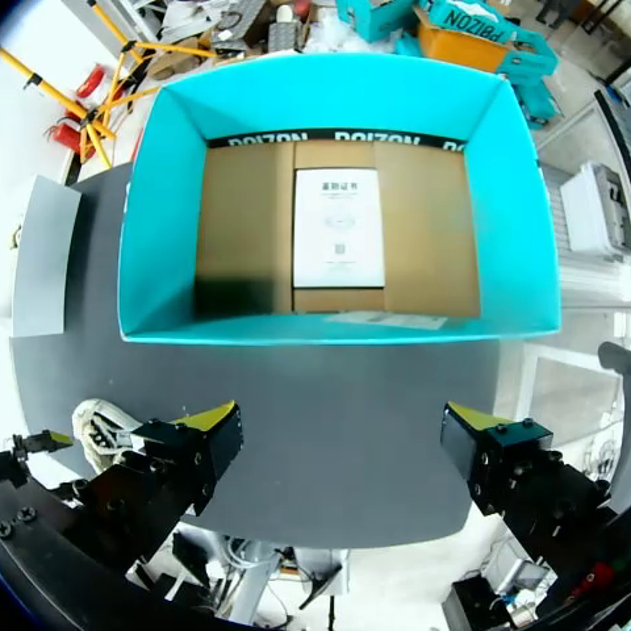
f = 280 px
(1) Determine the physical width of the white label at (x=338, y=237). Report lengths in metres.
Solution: roughly 0.113 m
